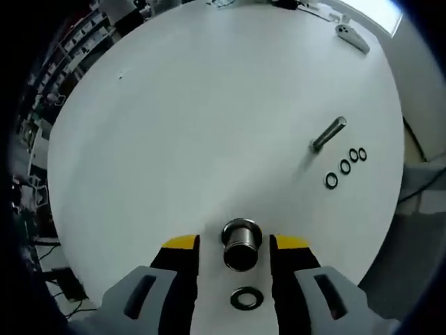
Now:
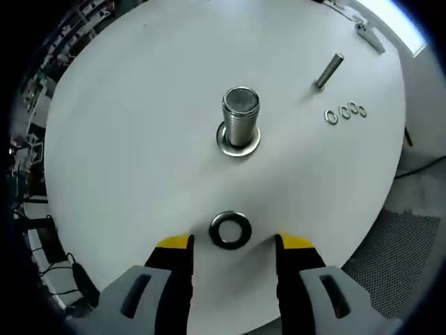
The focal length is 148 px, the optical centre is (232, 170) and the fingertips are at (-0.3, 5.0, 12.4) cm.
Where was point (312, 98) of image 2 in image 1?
[312, 162]
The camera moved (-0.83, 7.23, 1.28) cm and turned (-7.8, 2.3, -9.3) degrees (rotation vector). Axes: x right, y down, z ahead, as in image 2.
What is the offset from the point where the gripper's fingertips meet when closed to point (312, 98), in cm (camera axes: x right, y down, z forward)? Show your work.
Match in image 1: (312, 162)
Lens distortion: too large to triangulate
Depth ≈ 14.3 cm
Right of the camera ≈ 9.6 cm
Down from the camera ≈ -8.7 cm
From the fingertips = (right, down, depth) - fingertips = (9.6, -8.7, 14.3) - (-0.3, 5.0, 12.4) = (9.9, -13.7, 1.9) cm
Between the fingers? no
